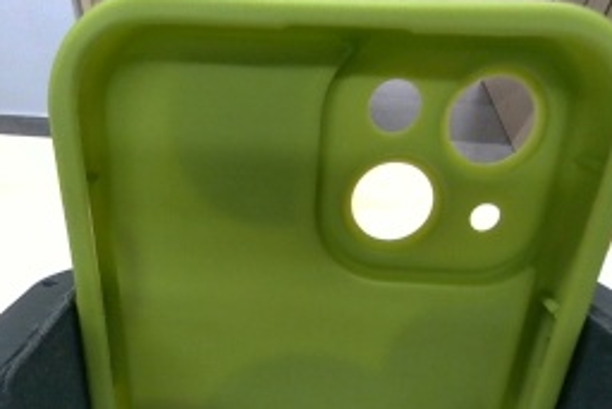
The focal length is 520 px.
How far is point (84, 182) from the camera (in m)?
0.075
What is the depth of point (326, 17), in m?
0.066
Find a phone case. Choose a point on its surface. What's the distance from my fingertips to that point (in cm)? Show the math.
Where the fingertips would meet: at (304, 290), depth: about 11.2 cm
Phone case: at (321, 333), depth: about 8.8 cm
Forward = object depth - fingertip depth = 8.8 - 11.2 = -2.4 cm
Right of the fingertips: about 0.1 cm
Down from the fingertips: about 0.6 cm
Total distance = sqrt(forward^2 + right^2 + down^2) = sqrt((-2.4)^2 + 0.1^2 + 0.6^2) = 2.5 cm
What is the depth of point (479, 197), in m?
0.078
